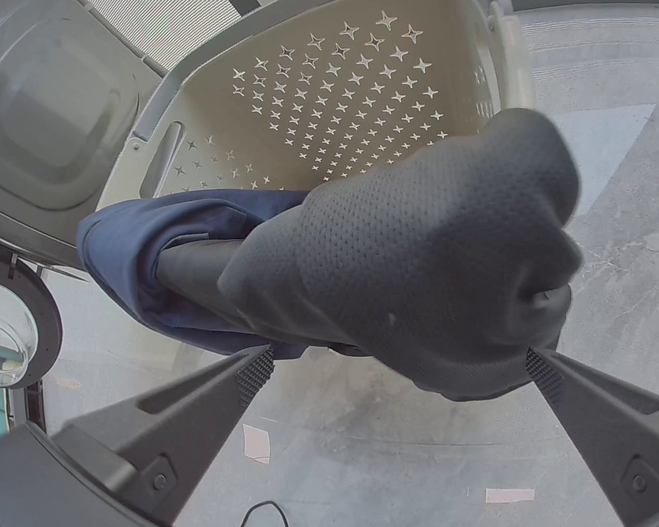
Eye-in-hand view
depth of pixel column 231, row 210:
0.27m
distance pixel column 338, row 15 to pixel column 211, row 282:
0.26m
pixel column 528, row 394 observed depth:
0.29m
pixel column 204, row 226 compared to pixel column 172, row 366, nearer:
Pixel column 204, row 226
true distance pixel column 231, row 210 to pixel column 172, row 366:
0.65m
range pixel column 605, row 109 to pixel column 204, row 226:
0.65m
